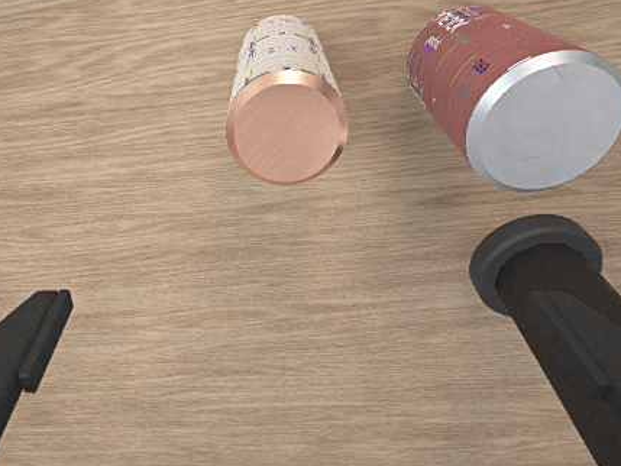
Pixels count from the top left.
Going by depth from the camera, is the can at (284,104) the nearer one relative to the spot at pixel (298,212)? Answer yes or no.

yes

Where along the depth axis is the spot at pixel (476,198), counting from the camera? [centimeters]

39.5 centimeters or so.

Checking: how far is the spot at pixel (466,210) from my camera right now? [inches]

It's about 15.8 inches away.

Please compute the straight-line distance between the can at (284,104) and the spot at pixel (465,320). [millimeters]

Around 324 millimeters.

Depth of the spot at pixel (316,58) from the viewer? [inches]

I'd say 9.1 inches.

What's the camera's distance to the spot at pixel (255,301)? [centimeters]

The depth is 43.8 centimeters.

